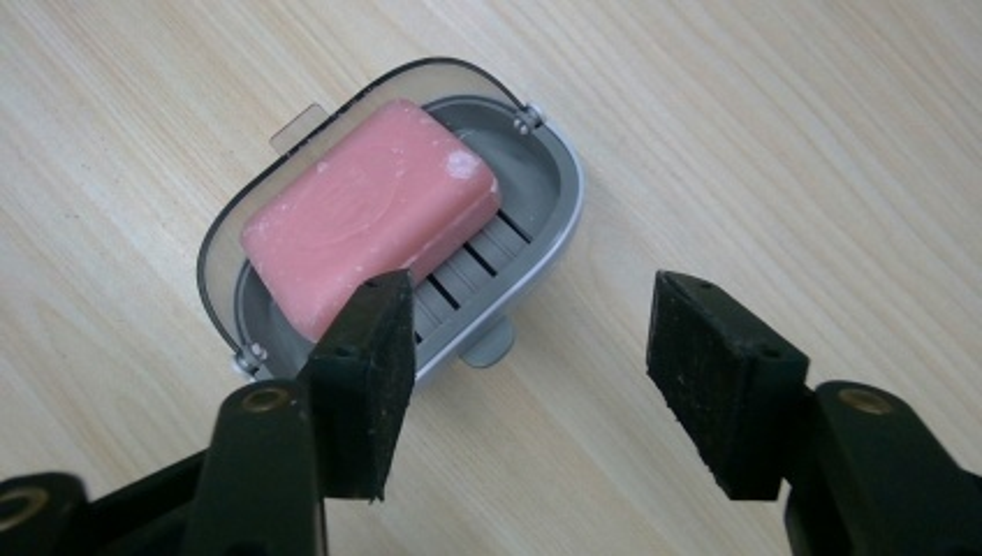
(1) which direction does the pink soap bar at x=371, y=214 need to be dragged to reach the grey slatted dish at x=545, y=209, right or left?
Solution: right
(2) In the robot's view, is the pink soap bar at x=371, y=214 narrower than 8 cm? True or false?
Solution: True
